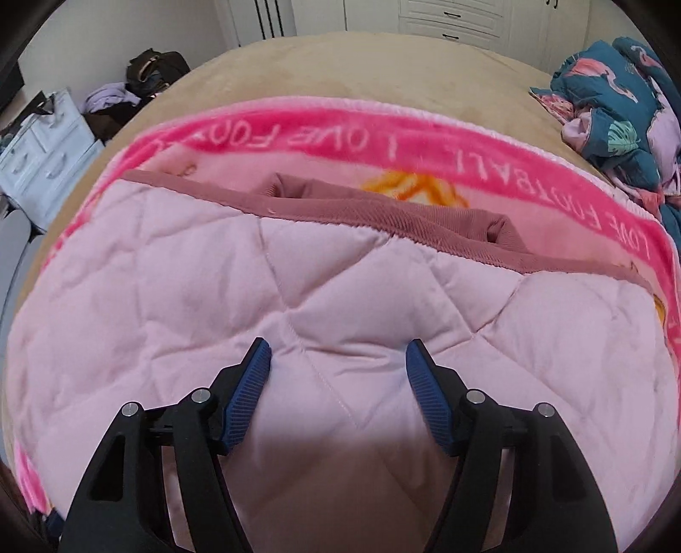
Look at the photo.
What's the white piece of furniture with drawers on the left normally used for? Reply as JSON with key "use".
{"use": "storing clothes and other household items"}

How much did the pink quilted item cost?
can't tell from the photo

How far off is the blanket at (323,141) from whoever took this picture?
The estimated depth of the blanket at (323,141) from the camera is 260 mm.

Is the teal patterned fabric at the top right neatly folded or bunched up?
bunched up

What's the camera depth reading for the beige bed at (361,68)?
The camera is separated from the beige bed at (361,68) by 449 mm.

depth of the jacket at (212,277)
The depth of the jacket at (212,277) is 115 mm.

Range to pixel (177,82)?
Measured from the camera, pixel (177,82) is 615 mm away.

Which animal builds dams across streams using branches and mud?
Beavers build dams from branches and mud.

